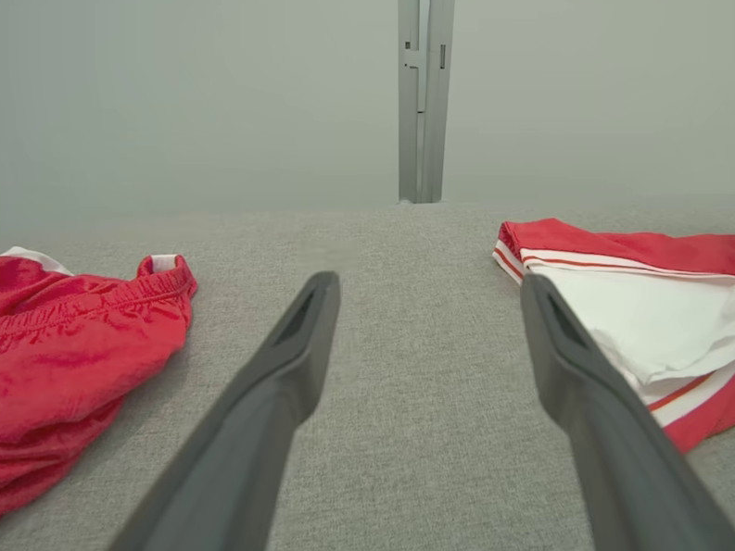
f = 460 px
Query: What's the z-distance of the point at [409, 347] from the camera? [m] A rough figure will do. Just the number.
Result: 0.28
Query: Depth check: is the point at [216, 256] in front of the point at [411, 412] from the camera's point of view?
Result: no
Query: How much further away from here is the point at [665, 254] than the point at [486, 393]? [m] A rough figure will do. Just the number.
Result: 0.07
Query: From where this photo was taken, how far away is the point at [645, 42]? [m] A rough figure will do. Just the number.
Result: 0.70
